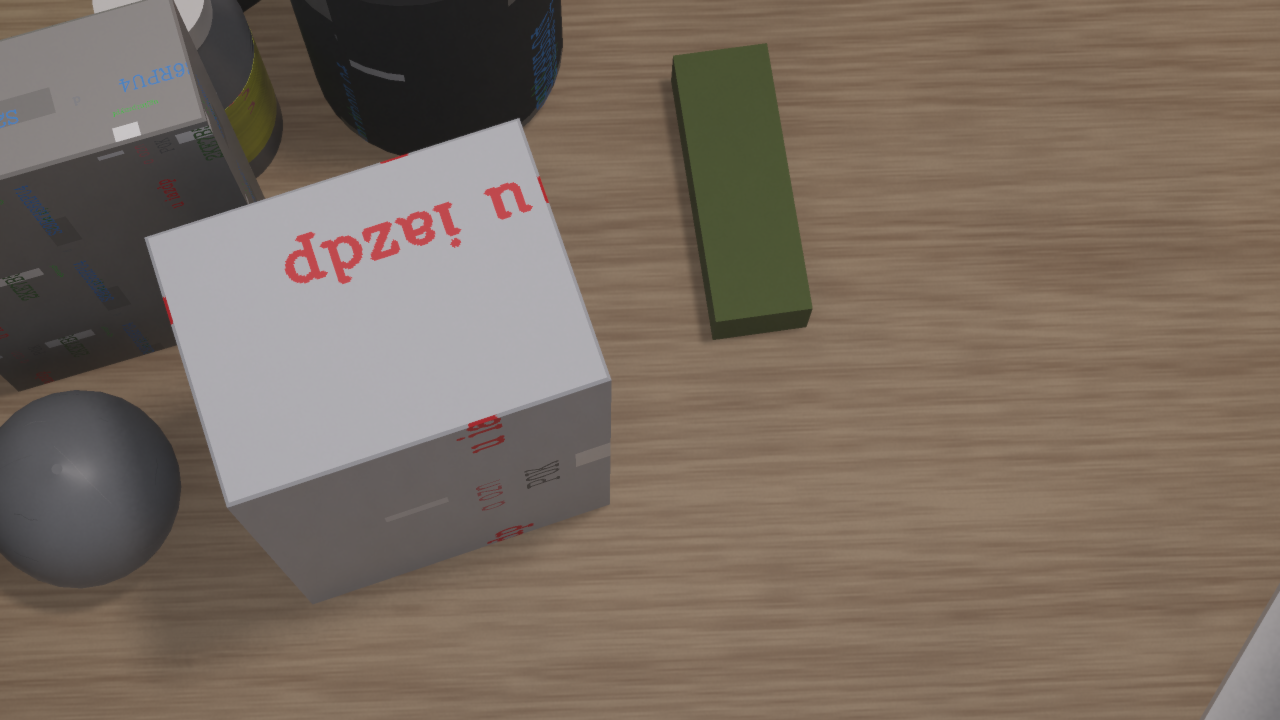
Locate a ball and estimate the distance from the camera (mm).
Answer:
[84,488], 622 mm

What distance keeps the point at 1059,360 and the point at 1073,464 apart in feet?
0.107

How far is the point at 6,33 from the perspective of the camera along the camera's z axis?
0.713 meters

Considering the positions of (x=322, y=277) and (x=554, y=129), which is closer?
(x=322, y=277)

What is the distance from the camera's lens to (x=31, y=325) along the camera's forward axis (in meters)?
0.630

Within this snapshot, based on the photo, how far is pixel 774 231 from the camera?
2.227ft

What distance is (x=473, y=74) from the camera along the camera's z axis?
0.638 metres

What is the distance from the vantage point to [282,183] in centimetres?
70.3

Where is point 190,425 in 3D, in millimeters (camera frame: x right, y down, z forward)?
(-136, 20, 683)

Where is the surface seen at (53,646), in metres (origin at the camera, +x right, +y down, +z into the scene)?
(-0.173, 0.084, 0.666)

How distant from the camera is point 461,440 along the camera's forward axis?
20.97 inches

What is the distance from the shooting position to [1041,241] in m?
0.702

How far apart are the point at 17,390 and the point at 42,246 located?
0.390 ft

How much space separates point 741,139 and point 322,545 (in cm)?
18.7

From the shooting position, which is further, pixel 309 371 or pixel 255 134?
pixel 255 134

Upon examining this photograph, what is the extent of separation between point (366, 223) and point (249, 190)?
0.098 metres

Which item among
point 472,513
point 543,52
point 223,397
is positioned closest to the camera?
point 223,397

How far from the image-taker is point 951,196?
2.313 feet
